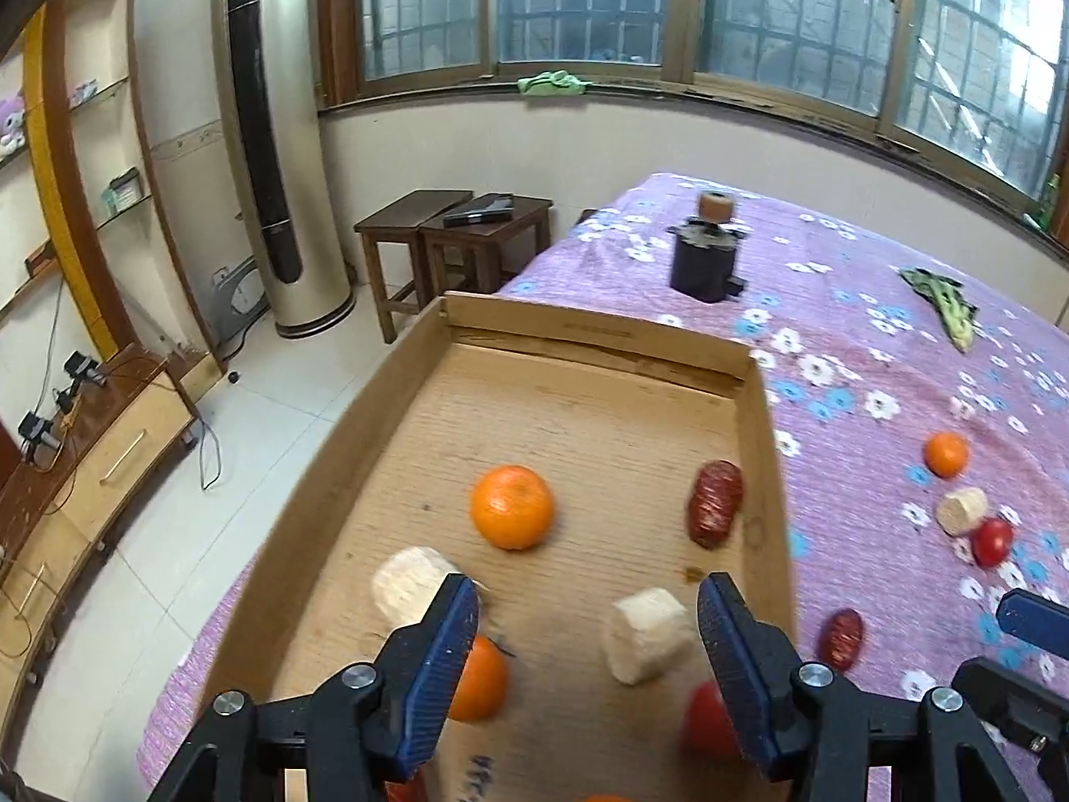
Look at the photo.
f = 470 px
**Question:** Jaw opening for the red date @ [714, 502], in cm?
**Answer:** Close to 2.4 centimeters.

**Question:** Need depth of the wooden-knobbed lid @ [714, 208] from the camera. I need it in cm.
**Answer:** Its depth is about 34.0 centimeters.

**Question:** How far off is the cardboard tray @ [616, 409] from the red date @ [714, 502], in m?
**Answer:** About 0.089 meters apart.

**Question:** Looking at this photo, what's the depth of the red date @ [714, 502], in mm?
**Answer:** Roughly 213 millimeters from the viewpoint.

